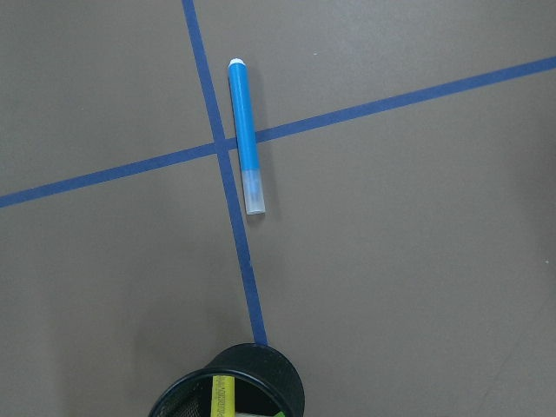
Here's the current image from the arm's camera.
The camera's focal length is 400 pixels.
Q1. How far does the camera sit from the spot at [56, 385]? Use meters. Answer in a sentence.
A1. The camera sees the spot at [56, 385] at a depth of 0.330 meters.

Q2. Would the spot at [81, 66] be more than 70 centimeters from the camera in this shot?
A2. no

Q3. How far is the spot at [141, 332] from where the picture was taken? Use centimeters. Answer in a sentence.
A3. The spot at [141, 332] has a depth from the camera of 32.8 centimeters.

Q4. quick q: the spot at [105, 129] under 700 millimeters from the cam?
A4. yes

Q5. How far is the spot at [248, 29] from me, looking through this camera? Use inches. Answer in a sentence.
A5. In camera coordinates, the spot at [248, 29] has a depth of 14.1 inches.

